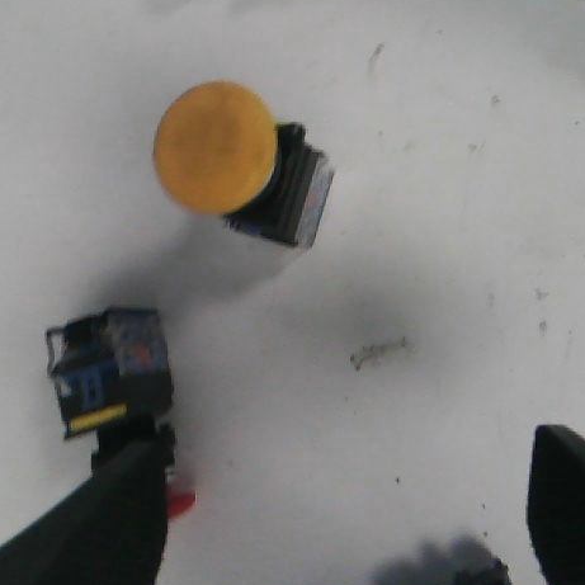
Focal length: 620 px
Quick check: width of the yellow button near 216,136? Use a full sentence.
The width across the yellow button near 216,136 works out to 3.7 cm.
